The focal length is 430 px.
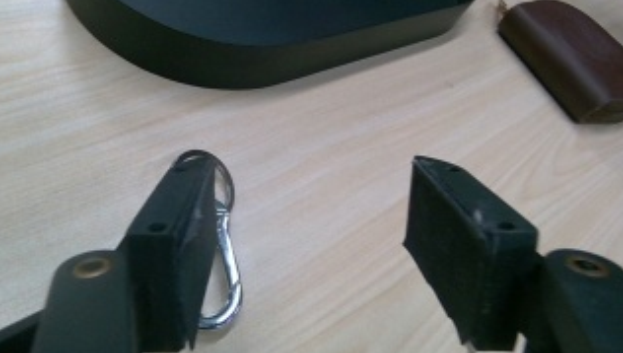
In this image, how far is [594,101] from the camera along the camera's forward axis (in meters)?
0.294

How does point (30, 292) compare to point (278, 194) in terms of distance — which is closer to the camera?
point (30, 292)

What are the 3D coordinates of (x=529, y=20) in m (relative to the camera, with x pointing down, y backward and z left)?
(-0.113, -0.319, -0.156)

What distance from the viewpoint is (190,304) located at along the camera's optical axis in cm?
7.8

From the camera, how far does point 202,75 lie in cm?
18.8

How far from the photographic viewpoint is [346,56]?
0.237m

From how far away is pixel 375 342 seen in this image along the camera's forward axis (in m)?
0.166

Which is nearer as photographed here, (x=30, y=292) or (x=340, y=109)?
(x=30, y=292)

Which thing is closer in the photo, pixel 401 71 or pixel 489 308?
pixel 489 308

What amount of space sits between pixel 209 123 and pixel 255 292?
0.252 feet

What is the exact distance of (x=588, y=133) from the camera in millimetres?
313

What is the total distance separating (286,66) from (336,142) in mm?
44

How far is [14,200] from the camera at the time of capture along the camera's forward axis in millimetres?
137

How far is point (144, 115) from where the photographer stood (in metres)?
0.175

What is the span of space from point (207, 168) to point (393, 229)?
0.120 m

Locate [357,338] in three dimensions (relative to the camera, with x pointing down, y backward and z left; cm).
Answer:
(6.0, -16.4, -1.7)

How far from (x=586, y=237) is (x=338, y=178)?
0.150 m

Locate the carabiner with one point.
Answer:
(223,251)
